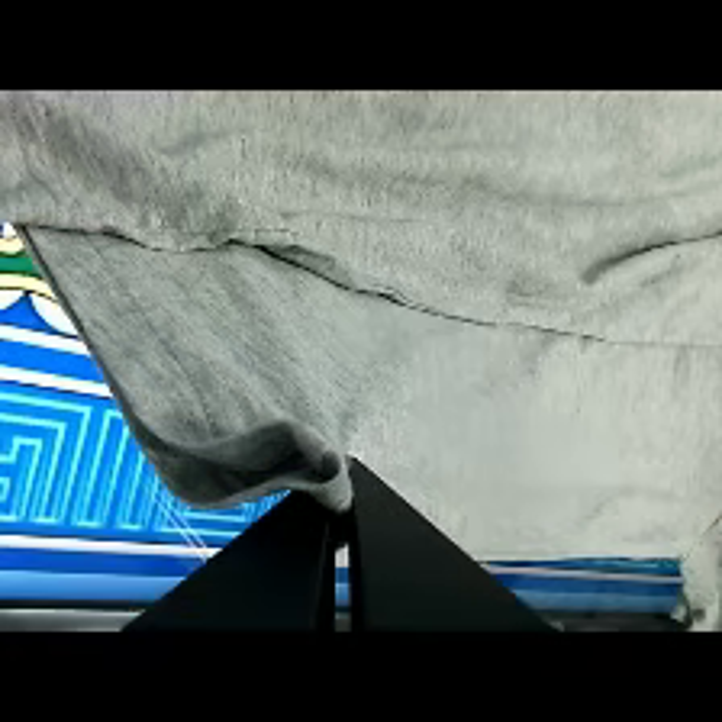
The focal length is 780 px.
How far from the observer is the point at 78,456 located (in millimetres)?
298

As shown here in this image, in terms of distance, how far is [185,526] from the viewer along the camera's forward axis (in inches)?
12.80

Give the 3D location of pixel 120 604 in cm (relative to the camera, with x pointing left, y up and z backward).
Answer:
(8.9, -9.5, -31.9)

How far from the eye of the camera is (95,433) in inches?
11.76

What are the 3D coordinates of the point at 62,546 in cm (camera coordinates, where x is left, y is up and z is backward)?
(10.7, -6.8, -30.3)

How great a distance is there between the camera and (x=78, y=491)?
301 millimetres

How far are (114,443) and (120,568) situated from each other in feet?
0.178

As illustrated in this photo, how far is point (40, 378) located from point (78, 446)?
0.101ft

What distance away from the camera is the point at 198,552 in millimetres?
331

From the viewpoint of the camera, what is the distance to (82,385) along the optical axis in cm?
29.2

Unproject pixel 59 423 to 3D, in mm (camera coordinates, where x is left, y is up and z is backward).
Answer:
(104, -19, -291)

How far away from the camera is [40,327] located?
0.280 metres

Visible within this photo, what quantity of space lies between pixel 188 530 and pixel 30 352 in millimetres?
99

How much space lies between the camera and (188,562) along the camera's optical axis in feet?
1.084

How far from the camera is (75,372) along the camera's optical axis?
289mm
